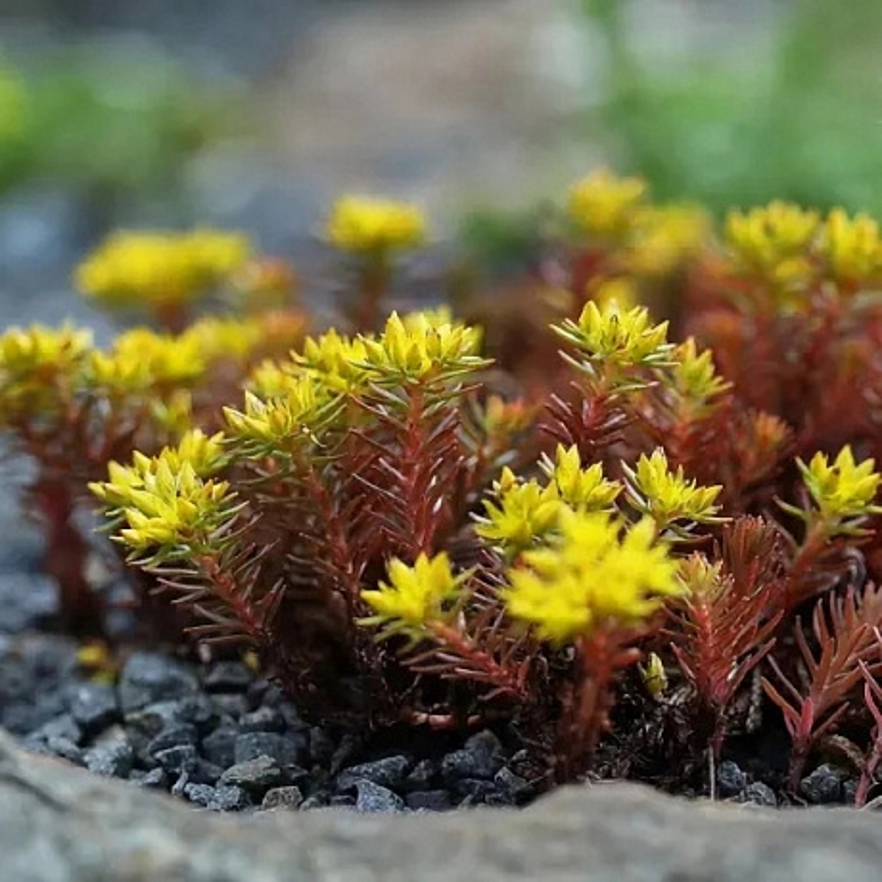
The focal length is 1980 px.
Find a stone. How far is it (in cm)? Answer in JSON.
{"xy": [154, 681], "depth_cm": 29.2}
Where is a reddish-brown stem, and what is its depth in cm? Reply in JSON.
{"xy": [68, 557], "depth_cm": 31.6}
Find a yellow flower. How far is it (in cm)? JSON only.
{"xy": [591, 578], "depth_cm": 22.0}
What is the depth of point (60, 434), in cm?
29.8
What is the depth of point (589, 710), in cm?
23.2
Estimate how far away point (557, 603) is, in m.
0.219
